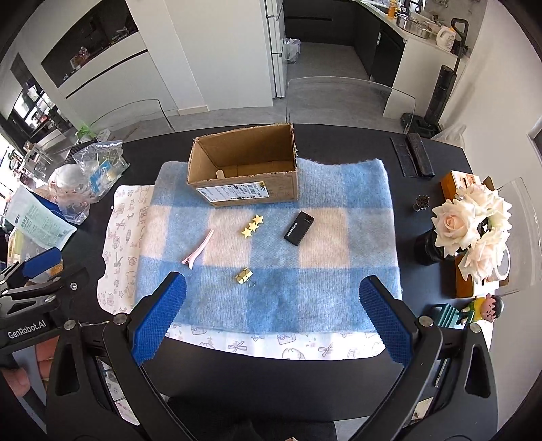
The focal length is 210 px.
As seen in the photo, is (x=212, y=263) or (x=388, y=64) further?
(x=388, y=64)

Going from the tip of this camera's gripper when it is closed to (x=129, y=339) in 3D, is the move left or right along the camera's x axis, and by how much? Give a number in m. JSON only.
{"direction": "left", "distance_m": 0.056}

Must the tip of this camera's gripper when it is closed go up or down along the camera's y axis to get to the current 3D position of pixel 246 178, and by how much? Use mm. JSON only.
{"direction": "up", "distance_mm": 97}

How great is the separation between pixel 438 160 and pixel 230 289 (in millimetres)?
699

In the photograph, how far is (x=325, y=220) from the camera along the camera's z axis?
0.429 m

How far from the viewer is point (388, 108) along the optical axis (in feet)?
1.761

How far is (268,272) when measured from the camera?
402 mm

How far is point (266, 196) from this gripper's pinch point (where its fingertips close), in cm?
30.0

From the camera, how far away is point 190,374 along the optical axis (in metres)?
0.350

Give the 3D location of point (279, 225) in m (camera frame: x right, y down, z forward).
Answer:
(0.015, 0.020, 0.435)

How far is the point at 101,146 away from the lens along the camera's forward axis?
58.2 cm

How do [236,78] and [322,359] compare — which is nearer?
[322,359]

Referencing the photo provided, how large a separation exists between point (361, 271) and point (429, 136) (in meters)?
1.533

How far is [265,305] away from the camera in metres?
0.375

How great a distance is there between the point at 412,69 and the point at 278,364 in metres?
1.796

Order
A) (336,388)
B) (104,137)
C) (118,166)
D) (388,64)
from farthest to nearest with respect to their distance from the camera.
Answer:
(104,137) → (388,64) → (118,166) → (336,388)

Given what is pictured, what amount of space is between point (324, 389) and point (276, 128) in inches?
21.32

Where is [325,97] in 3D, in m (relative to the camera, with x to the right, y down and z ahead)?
(0.162, -0.360, 0.547)

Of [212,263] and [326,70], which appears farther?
[326,70]

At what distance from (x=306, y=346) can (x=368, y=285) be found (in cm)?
35.1

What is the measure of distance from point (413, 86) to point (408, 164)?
1246 millimetres

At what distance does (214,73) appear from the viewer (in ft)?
4.297

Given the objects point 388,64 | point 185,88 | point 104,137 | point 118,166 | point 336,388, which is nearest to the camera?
point 336,388

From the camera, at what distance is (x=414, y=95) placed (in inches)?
45.98

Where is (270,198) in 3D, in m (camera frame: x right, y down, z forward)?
(-0.003, -0.035, 0.430)

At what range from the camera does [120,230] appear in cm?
49.9

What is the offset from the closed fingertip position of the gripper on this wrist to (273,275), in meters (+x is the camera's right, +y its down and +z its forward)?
(0.002, 0.081, 0.269)
